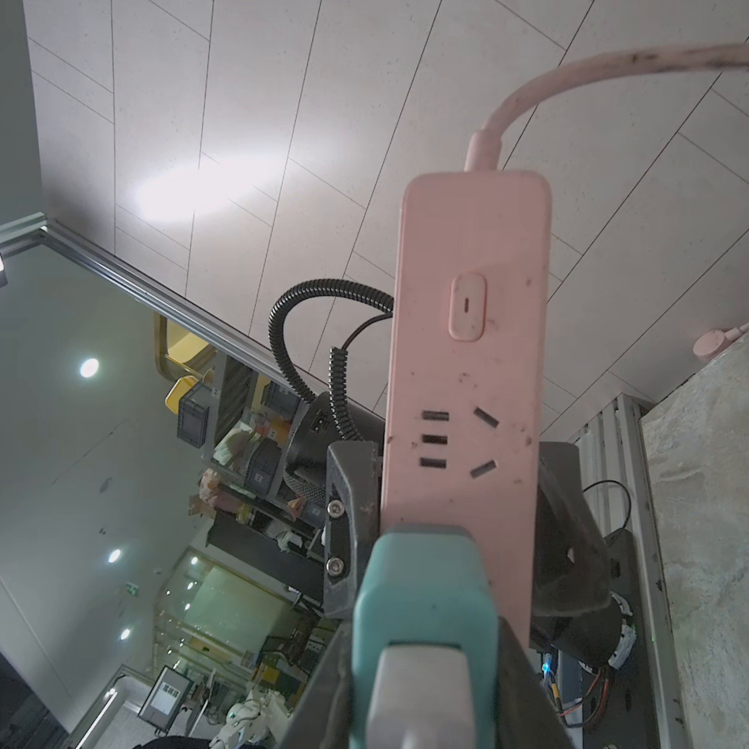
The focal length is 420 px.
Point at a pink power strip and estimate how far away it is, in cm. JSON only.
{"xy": [469, 311], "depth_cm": 10.4}
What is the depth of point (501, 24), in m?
0.415
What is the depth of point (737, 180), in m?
0.431
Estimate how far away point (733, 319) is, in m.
0.503
